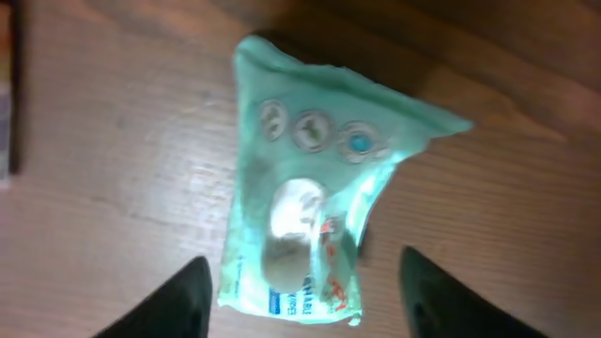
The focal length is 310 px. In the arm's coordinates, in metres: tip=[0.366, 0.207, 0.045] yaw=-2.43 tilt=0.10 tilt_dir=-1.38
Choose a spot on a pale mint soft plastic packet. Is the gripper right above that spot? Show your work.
Pale mint soft plastic packet: at (332, 128)
Spot straight below the gripper: (294, 237)
Gap right in the picture: about 0.012 m
Gap up in the picture: about 0.042 m
Picture right, in the arm's axes = (cos(yaw), sin(yaw)) = (cos(-2.43), sin(-2.43)) = (-0.757, -0.653)
Picture up, in the arm's axes = (-sin(yaw), cos(yaw)) = (0.653, -0.757)
Move = gap right * picture right + gap up * picture up = 0.012 * (-0.757, -0.653) + 0.042 * (0.653, -0.757) = (0.018, -0.040) m
Target = tip + move = (0.366, 0.207) + (0.018, -0.040) = (0.384, 0.167) m
Length of the move = sqrt(0.018^2 + (-0.040)^2) = 0.044 m
Lined up (within 0.02 m)? 0.044 >= 0.02, so no
